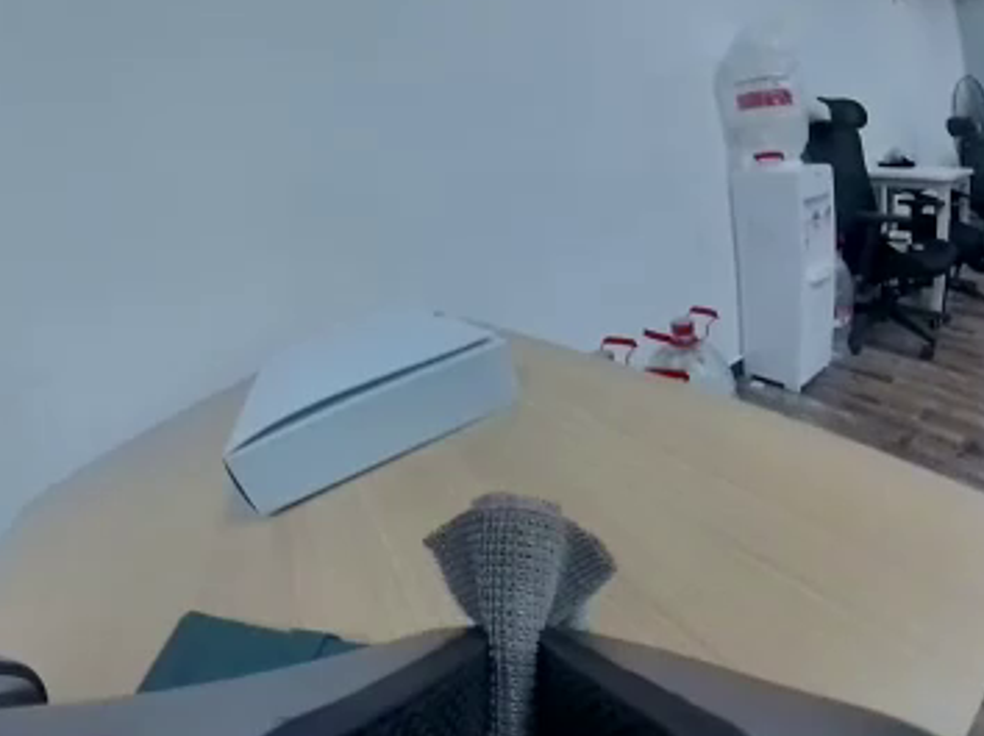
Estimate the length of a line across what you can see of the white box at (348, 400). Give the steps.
True size ≈ 23.5 cm
Endpoints: (227, 455), (495, 334)
Size in pixels = √((495 - 227)² + (455 - 334)²) = 294 px
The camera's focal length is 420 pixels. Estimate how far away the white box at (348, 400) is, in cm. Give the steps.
Depth = focal length · true size / size in pixels = 420 · 23.5 / 294 = 33.6 cm
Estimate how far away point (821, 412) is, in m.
1.41
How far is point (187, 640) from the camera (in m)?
0.19
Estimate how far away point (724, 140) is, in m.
1.28
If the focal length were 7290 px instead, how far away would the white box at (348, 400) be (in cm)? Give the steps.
Depth = focal length · true size / size in pixels = 7290 · 23.5 / 294 = 582.7 cm
